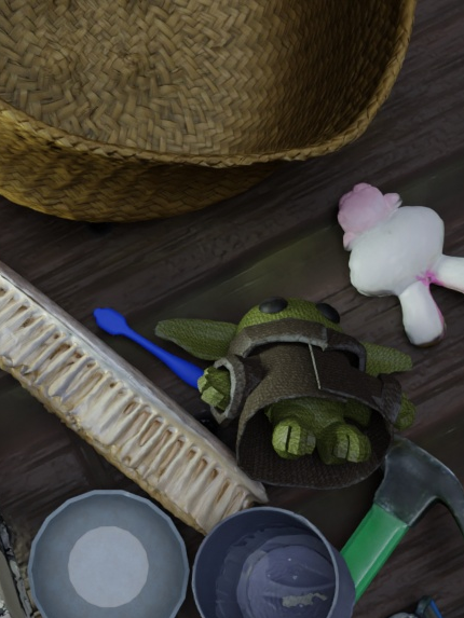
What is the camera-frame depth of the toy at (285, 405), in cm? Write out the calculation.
Opposite edges: (155, 327), (411, 423)
Actual size across the line of sight ≈ 17.5 cm
Size in pixels = √((411 - 155)² + (423 - 327)²) = 273 px
Focal length ≈ 990 px
Depth = focal length · actual size / size in pixels = 990 · 17.5 / 273 = 63.5 cm
